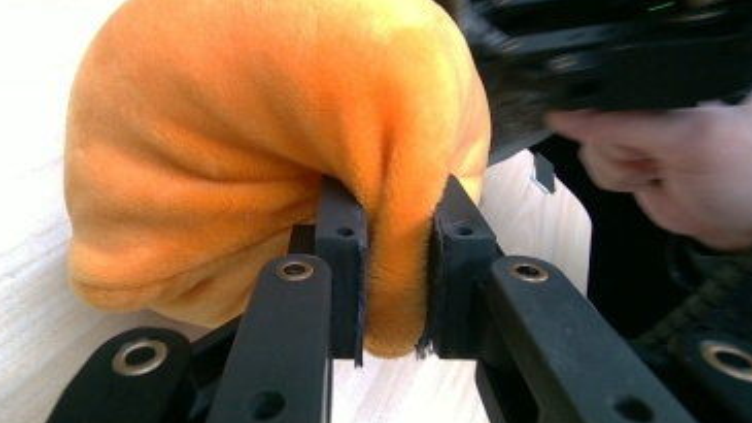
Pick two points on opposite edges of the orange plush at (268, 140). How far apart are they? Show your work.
True size ≈ 9.7 cm
Endpoints: (68, 107), (482, 176)
Size in the image = √((482 − 68)² + (176 − 107)²) = 420 px
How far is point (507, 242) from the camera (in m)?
0.305
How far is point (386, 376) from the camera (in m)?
0.189
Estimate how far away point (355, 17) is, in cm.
7.6
